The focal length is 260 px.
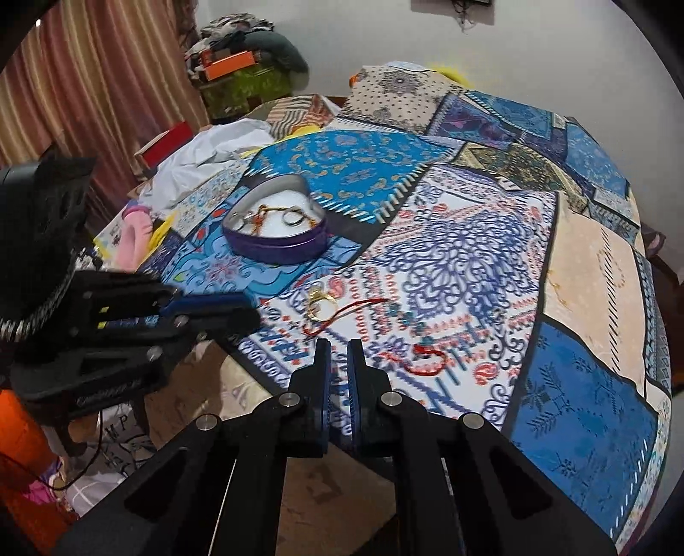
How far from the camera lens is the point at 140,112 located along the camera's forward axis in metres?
1.084

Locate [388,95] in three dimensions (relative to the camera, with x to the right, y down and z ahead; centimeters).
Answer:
(12.7, -43.1, 48.5)

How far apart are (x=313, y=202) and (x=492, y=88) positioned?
1.375 meters

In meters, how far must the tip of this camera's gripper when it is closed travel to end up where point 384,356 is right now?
0.030

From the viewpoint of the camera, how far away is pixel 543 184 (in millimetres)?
302

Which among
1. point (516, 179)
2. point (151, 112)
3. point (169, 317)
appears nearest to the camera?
point (169, 317)

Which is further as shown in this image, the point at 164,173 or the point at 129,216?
the point at 164,173

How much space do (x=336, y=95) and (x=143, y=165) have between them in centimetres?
122.1

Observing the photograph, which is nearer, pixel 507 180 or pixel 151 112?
pixel 507 180

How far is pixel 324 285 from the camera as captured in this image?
180 millimetres

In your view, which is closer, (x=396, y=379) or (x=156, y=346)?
(x=156, y=346)

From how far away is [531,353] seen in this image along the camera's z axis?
0.412 ft

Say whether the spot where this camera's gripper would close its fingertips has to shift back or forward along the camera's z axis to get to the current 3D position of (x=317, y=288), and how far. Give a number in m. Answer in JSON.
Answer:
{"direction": "forward", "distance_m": 0.049}

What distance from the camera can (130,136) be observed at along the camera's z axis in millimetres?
1116

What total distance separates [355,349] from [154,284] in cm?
13.3

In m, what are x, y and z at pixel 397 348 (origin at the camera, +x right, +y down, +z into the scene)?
(0.036, 0.037, 0.144)

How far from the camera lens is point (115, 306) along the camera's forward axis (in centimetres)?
11.9

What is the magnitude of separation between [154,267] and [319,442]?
35.7 centimetres

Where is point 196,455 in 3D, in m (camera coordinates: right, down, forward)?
(-0.036, 0.046, 0.052)

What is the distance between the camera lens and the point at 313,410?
0.076 metres

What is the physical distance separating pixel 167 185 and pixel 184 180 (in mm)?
74

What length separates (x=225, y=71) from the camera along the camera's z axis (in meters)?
1.031

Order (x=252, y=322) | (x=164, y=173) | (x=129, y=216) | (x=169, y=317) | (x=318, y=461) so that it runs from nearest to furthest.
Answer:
(x=318, y=461) < (x=169, y=317) < (x=252, y=322) < (x=129, y=216) < (x=164, y=173)

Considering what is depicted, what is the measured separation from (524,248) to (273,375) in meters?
0.205

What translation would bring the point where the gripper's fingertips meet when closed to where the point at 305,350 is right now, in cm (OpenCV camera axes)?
(-1.7, 0.1, 1.6)

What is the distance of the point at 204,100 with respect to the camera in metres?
1.309

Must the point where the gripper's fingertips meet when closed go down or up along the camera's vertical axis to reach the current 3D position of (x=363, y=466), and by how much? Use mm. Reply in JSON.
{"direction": "down", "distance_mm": 41}
